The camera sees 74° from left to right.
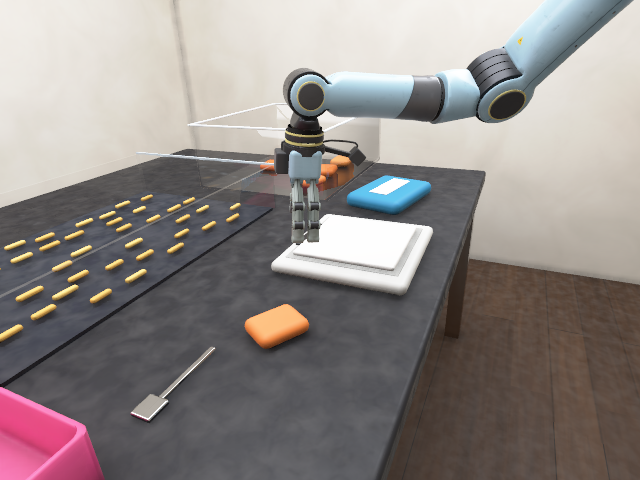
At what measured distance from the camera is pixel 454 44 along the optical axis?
2124 mm

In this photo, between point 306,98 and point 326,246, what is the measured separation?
15.57 inches

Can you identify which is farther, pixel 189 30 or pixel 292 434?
pixel 189 30

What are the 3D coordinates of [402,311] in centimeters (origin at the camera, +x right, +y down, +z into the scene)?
(15.2, 13.2, 77.4)

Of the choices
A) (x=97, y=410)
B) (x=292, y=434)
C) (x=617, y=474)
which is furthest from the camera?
(x=617, y=474)

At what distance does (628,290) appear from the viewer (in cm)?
215.8

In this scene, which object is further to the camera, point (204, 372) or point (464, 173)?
point (464, 173)

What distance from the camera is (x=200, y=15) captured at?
2.642 m

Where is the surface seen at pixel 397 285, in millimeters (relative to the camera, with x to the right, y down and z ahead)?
(150, 88, 812)

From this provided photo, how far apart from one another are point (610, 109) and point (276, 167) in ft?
6.493

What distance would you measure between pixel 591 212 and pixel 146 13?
8.993 ft

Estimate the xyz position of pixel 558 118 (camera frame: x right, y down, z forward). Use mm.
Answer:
(1170, -596, 2064)

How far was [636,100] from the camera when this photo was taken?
6.271ft

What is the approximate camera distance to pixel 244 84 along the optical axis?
2704 millimetres

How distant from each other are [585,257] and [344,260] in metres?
1.947

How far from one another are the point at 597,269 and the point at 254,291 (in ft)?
7.051

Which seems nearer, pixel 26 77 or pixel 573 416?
pixel 573 416

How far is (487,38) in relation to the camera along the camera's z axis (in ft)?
6.744

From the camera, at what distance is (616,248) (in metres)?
2.183

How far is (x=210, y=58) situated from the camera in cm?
273.2

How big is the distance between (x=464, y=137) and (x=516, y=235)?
24.69 inches

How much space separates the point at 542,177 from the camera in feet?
7.207

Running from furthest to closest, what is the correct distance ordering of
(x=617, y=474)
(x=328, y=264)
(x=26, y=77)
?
1. (x=26, y=77)
2. (x=617, y=474)
3. (x=328, y=264)
